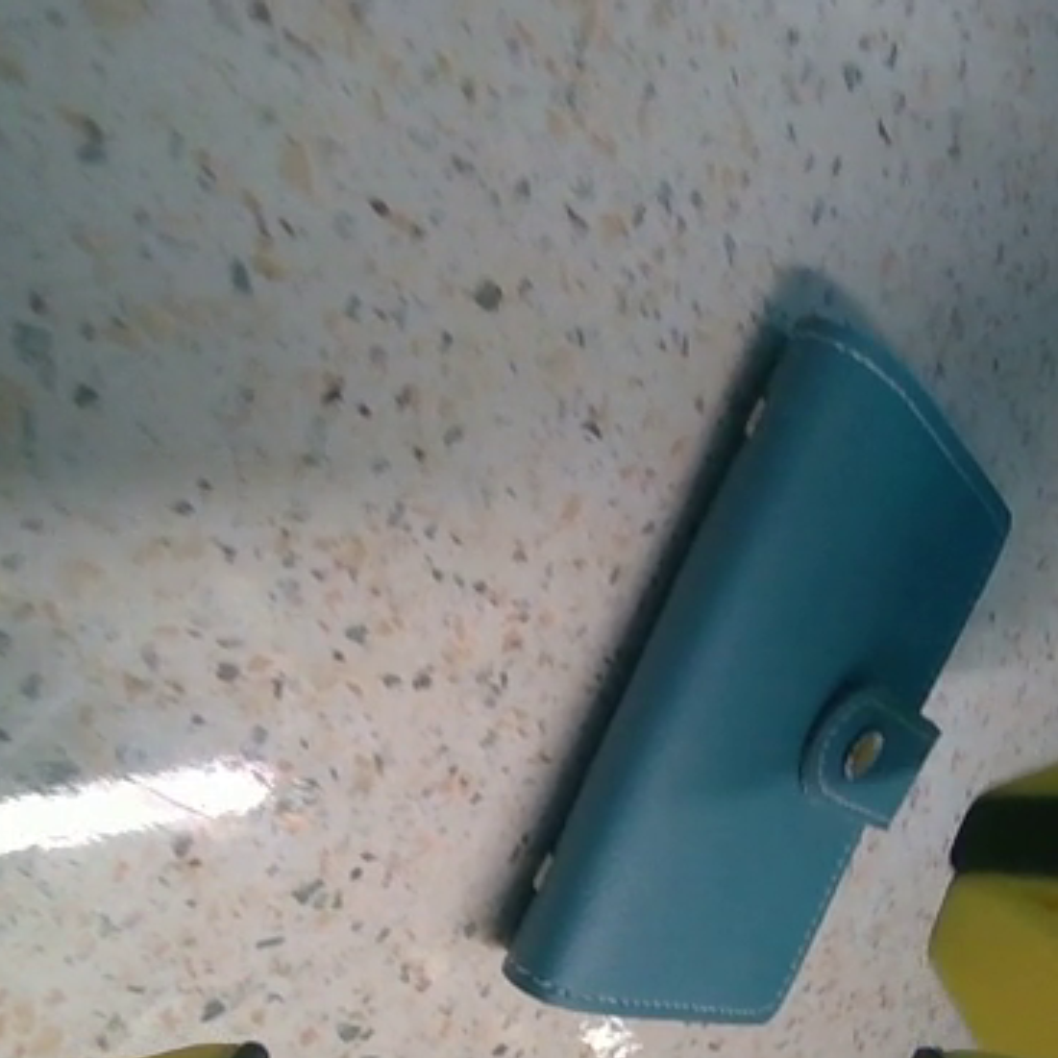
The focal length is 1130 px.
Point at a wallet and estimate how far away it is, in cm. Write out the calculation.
Position in the image: (768, 736)
Edge pixels: (639, 1016), (925, 395)
Size in pixels = sqrt((925 - 639)^2 + (1016 - 395)^2) = 684 px
Real size: about 10.6 cm
Depth = focal length * real size / size in pixels = 1130 * 10.6 / 684 = 17.5 cm
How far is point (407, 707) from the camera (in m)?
0.142
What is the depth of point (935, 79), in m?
0.171
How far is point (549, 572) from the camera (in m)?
0.150
